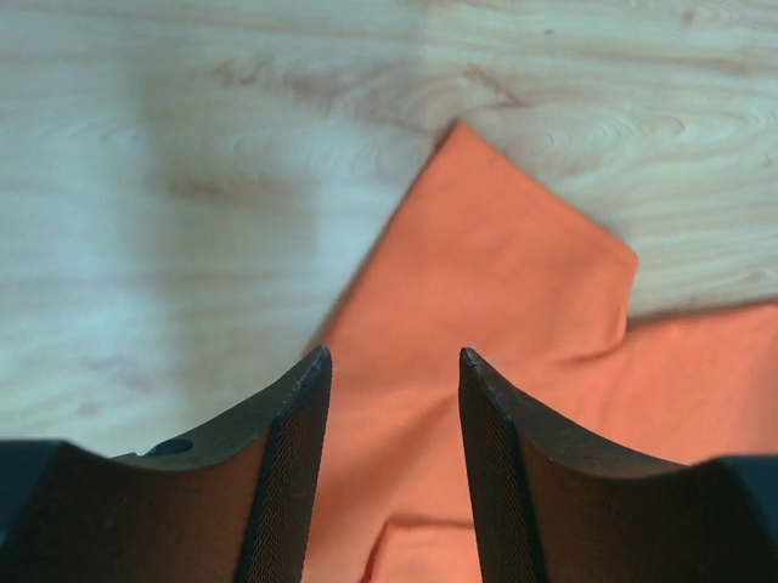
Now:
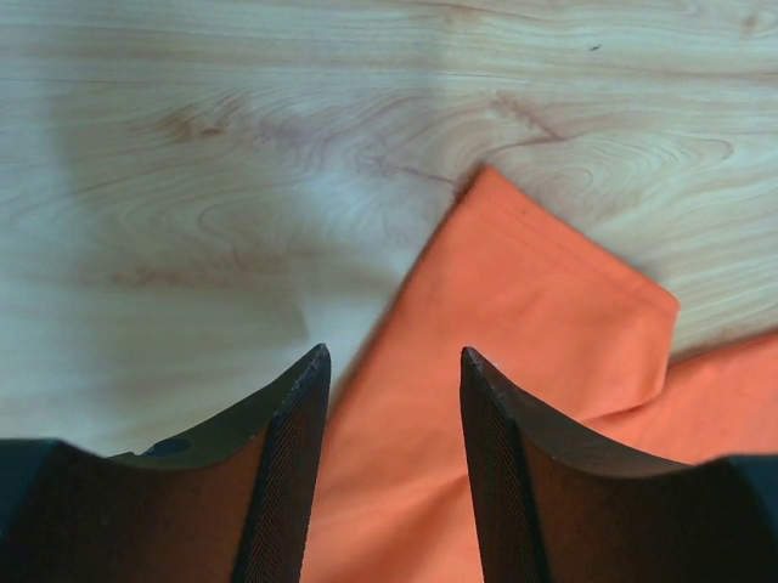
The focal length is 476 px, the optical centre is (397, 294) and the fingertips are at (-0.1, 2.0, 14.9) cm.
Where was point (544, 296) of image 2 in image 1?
[515, 241]
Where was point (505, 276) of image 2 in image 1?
[479, 219]
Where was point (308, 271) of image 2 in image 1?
[316, 196]
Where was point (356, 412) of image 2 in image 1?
[353, 319]
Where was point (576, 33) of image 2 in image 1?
[533, 19]
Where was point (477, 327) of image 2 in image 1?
[456, 261]
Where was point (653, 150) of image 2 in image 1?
[608, 121]
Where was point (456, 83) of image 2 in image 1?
[434, 54]
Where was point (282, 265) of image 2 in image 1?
[297, 189]
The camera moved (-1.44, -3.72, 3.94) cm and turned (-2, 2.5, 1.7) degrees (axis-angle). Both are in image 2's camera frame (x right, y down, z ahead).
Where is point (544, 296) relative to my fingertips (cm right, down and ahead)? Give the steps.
In image 1: (515, 241)
Lens distortion: small
With the camera's turn undone = (515, 241) rotated by (2, -2.5, -1.7) degrees = (492, 222)
Shift in y = 222 − 296 = -74 px
Pixels from centre = 222 − 294 = -72 px
Depth = (focal length × move down − pixels from centre × move ahead) ÷ shift = (476 × (-3.72) − (-72) × 3.94) ÷ (-74) = (-1770.72 − (-283.68)) ÷ (-74) = -1487.04 ÷ (-74) = 20.1 cm
Right of the camera = (x − centre x) × depth ÷ focal length = (544 − 397) × 20.1 ÷ 476 = 6.2 cm
Down from the camera = (y − centre y) × depth ÷ focal length = (296 − 294) × 20.1 ÷ 476 = 0.1 cm
From the fingertips = (right, down, depth) − fingertips = (6.2, 0.1, 20.1) − (-0.1, 2.0, 14.9) = (6.3, -1.9, 5.2) cm
Between the fingers? no
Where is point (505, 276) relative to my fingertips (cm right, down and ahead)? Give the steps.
In image 1: (479, 219)
Lens distortion: small
With the camera's turn undone = (479, 219) rotated by (2, -2.5, -1.7) degrees = (456, 200)
Shift in y = 200 − 276 = -76 px
Pixels from centre = 200 − 294 = -94 px
Depth = (focal length × move down − pixels from centre × move ahead) ÷ shift = (476 × (-3.72) − (-94) × 3.94) ÷ (-76) = (-1770.72 − (-370.36)) ÷ (-76) = -1400.36 ÷ (-76) = 18.4 cm
Right of the camera = (x − centre x) × depth ÷ focal length = (505 − 397) × 18.4 ÷ 476 = 4.2 cm
Down from the camera = (y − centre y) × depth ÷ focal length = (276 − 294) × 18.4 ÷ 476 = -0.7 cm
From the fingertips = (right, down, depth) − fingertips = (4.2, -0.7, 18.4) − (-0.1, 2.0, 14.9) = (4.3, -2.7, 3.5) cm
Between the fingers? no
